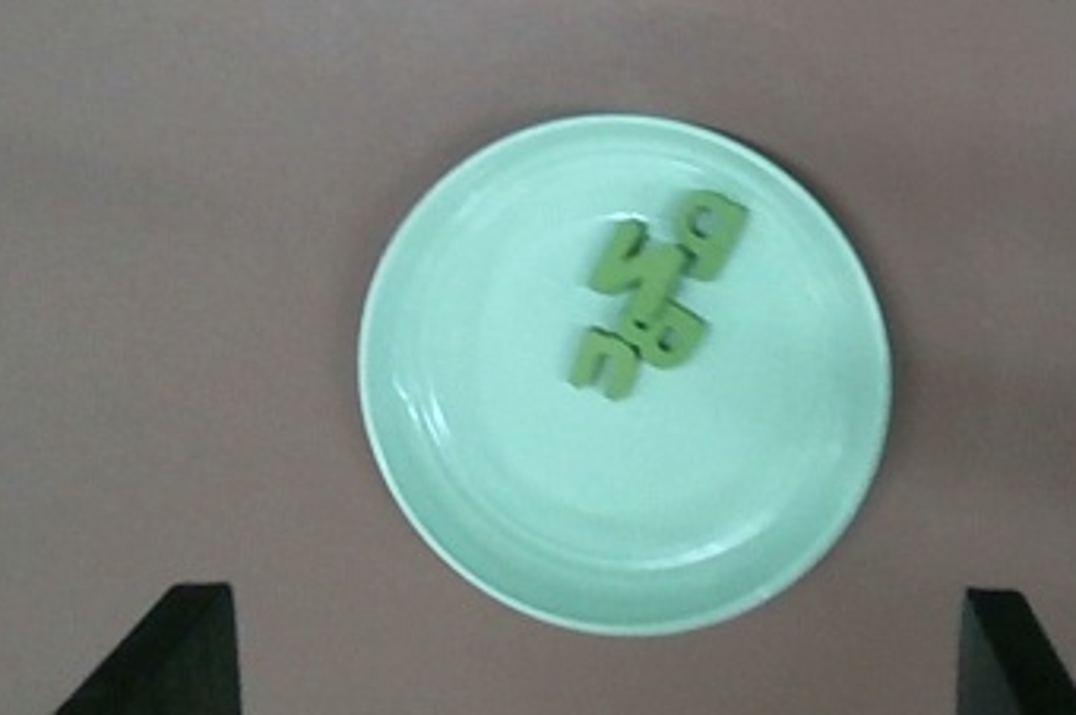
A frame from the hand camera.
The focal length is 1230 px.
[request] I'd like to know the width of the green plate.
[reply] 19.8 centimeters
